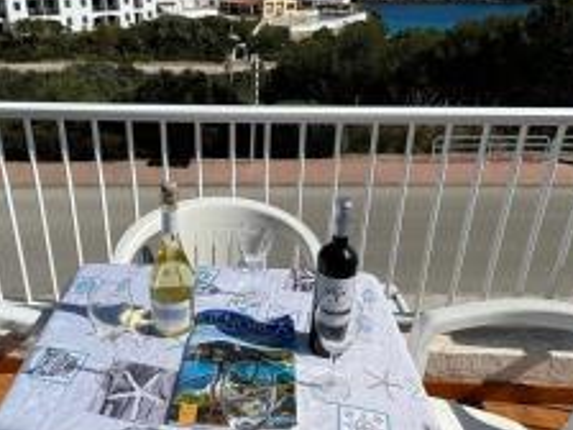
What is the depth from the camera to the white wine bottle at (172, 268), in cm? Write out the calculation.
Edges: (171, 182), (171, 336)
True size across the view ≈ 33.6 cm
Size in pixels = 336 - 182 = 154 px
Focal length ≈ 550 px
Distance from the camera = focal length * true size / size in pixels = 550 * 33.6 / 154 = 120.0 cm
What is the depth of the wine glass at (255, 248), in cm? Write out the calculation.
Edges: (257, 227), (256, 270)
True size across the view ≈ 13.3 cm
Size in pixels = sqrt((257 - 256)^2 + (270 - 227)^2) = 43 px
Distance from the camera = focal length * true size / size in pixels = 550 * 13.3 / 43 = 170.1 cm
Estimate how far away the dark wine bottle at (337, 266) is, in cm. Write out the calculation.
Edges: (345, 197), (326, 356)
True size across the view ≈ 31.2 cm
Size in pixels = sqrt((345 - 326)^2 + (356 - 197)^2) = 160 px
Distance from the camera = focal length * true size / size in pixels = 550 * 31.2 / 160 = 107.2 cm
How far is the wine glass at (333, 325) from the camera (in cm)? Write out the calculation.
Edges: (345, 278), (336, 362)
True size across the view ≈ 17.1 cm
Size in pixels = sqrt((345 - 336)^2 + (362 - 278)^2) = 84 px
Distance from the camera = focal length * true size / size in pixels = 550 * 17.1 / 84 = 112.0 cm
